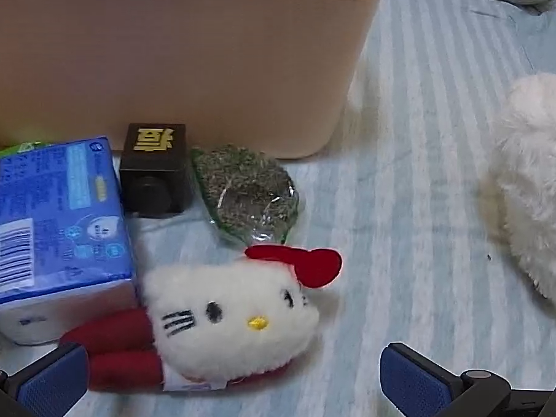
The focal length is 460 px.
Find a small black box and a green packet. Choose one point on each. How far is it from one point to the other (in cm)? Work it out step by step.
Small black box: at (154, 169), depth ≈ 22.7 cm
Green packet: at (250, 190), depth ≈ 23.2 cm
Offset across the image ≈ 4.9 cm
Depth offset = 23.2 - 22.7 = 0.5 cm
Total distance = √(offset across the image² + depth offset²) = √(4.9² + 0.5²) = 4.9 cm
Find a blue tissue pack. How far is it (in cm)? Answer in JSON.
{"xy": [58, 234], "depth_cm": 18.9}
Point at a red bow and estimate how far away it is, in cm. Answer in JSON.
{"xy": [317, 267], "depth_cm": 18.7}
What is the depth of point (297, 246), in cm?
24.3
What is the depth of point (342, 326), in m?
0.216
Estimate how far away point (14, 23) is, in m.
0.193
